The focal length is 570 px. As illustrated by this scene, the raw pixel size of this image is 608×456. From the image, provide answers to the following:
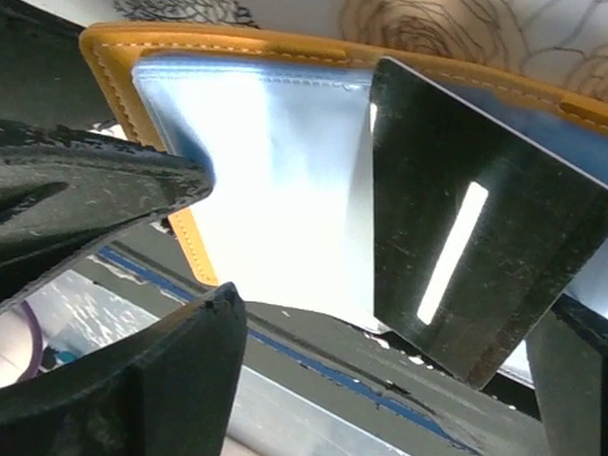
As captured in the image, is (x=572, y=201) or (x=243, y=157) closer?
(x=572, y=201)

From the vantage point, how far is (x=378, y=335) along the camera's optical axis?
22.8 cm

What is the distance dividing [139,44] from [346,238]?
0.220 ft

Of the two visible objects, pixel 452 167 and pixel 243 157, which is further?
pixel 243 157

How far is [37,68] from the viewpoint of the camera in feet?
0.483

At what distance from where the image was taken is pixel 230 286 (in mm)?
146

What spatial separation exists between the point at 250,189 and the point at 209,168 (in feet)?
0.038

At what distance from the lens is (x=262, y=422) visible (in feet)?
1.518

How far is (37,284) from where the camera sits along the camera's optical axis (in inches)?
5.78

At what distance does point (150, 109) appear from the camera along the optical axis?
0.455ft

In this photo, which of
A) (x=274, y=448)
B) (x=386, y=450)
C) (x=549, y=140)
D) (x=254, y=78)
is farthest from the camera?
(x=274, y=448)

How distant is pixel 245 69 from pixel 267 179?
0.032m

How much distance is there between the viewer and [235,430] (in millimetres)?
550

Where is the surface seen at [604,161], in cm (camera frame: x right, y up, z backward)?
(5.7, 1.3, -10.2)

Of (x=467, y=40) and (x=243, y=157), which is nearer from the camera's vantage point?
(x=467, y=40)

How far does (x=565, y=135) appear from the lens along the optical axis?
103 millimetres

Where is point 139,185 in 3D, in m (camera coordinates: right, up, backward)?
(-0.038, 0.010, -0.140)

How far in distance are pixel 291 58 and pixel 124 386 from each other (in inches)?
2.86

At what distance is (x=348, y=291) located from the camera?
0.167 meters

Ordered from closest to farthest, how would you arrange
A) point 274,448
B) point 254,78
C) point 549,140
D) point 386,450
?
point 549,140
point 254,78
point 386,450
point 274,448

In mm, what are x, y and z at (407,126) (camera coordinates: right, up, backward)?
(21, 21, -114)

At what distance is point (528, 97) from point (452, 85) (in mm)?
15

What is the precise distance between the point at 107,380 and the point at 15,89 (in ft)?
0.305
